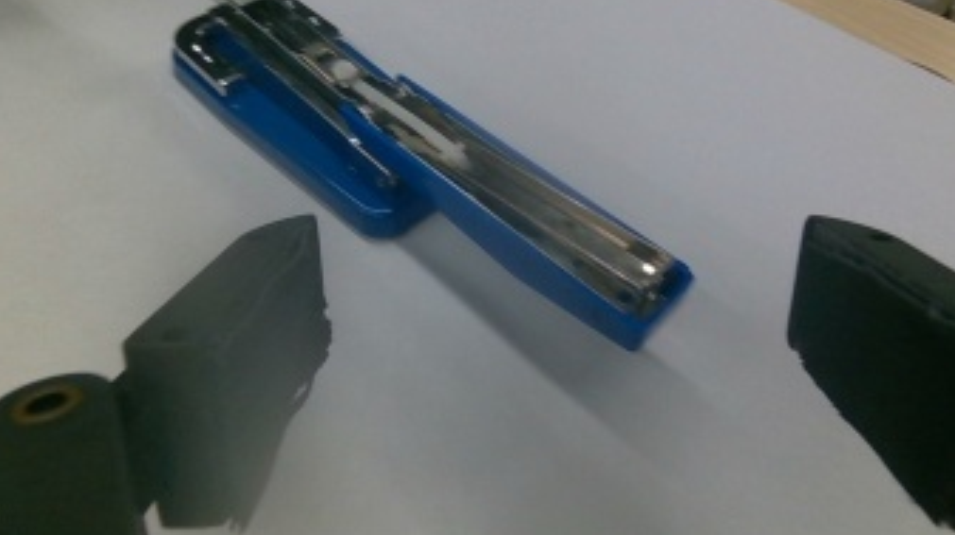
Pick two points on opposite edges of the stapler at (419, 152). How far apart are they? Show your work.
Actual span ~ 4.8 cm
Endpoints: (364, 233), (451, 107)
Span in the image = sqrt((451 - 364)**2 + (233 - 107)**2) = 153 px
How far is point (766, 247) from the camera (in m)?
0.203
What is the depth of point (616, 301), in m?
0.145
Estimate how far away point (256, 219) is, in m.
0.199
